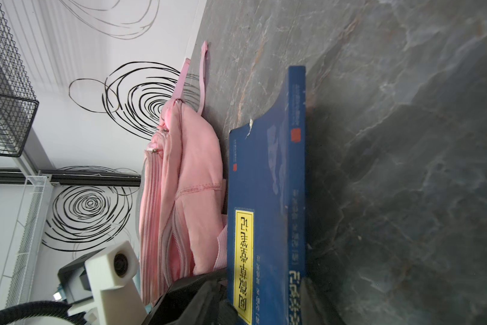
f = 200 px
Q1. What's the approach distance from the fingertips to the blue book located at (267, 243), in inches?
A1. 1.5 inches in the pointing direction.

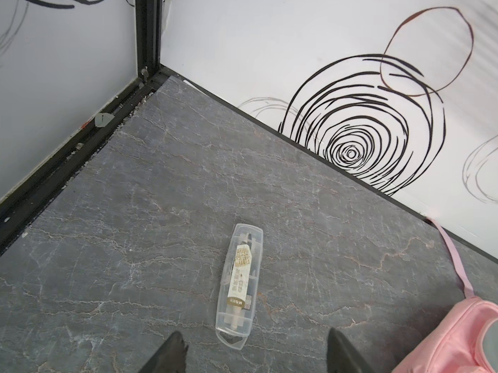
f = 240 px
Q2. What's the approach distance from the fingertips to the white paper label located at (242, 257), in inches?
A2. 7.0 inches in the pointing direction.

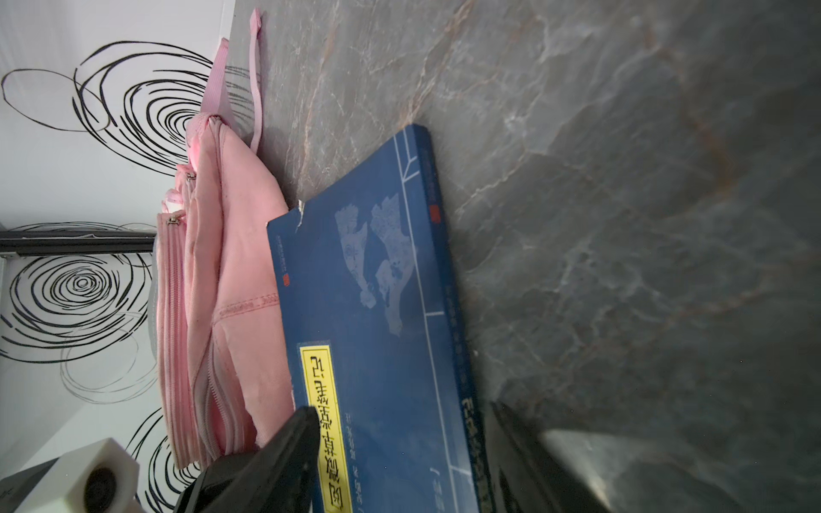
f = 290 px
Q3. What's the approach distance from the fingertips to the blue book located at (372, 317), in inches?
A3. 1.7 inches in the pointing direction.

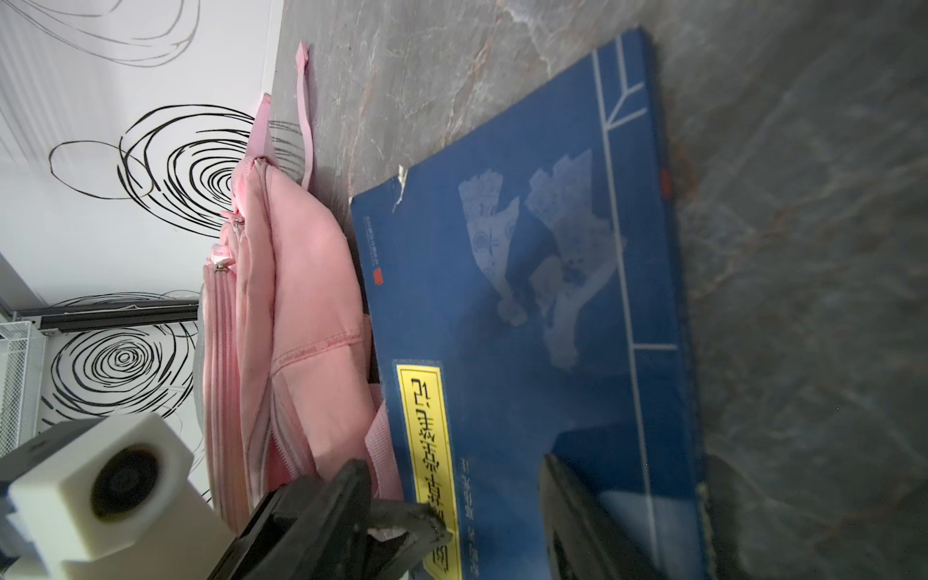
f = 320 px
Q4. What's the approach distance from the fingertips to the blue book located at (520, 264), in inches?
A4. 1.1 inches in the pointing direction.

